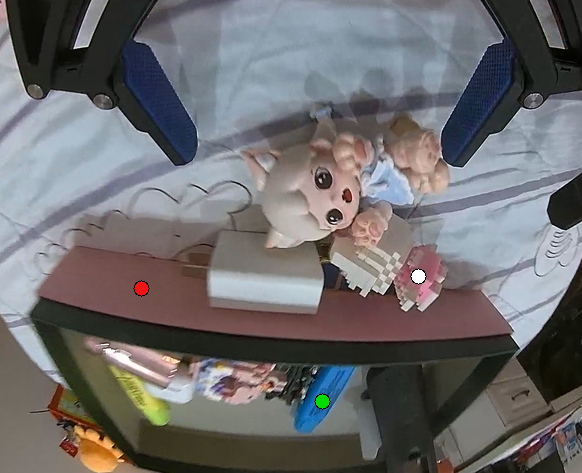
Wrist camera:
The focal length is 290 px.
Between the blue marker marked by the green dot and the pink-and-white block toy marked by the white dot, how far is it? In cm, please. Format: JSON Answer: {"answer_cm": 14.2}
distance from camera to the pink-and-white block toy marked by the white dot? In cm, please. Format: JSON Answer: {"answer_cm": 11.8}
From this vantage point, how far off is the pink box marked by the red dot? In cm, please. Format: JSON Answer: {"answer_cm": 12.9}
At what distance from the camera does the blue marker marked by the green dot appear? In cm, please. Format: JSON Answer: {"answer_cm": 20.0}
